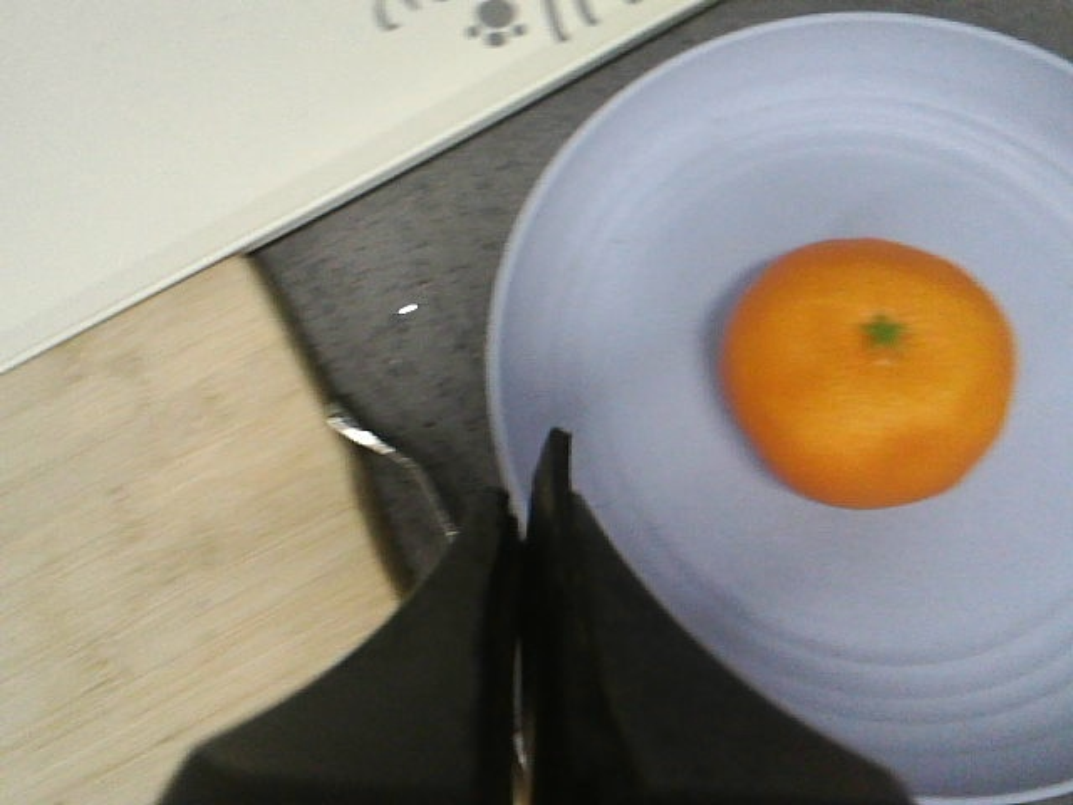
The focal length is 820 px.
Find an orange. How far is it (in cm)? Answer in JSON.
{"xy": [867, 371], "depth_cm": 20.1}
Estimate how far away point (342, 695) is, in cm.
6.8
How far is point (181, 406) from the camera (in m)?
0.26
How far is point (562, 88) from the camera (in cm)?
29.1
